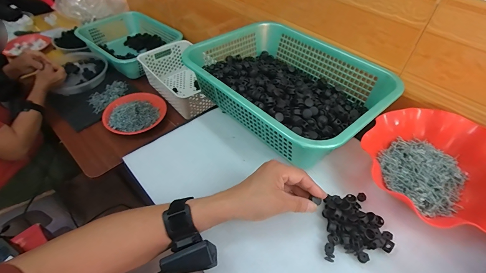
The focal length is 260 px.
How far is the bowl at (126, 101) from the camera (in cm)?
86.4
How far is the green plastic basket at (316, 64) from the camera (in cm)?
56.5
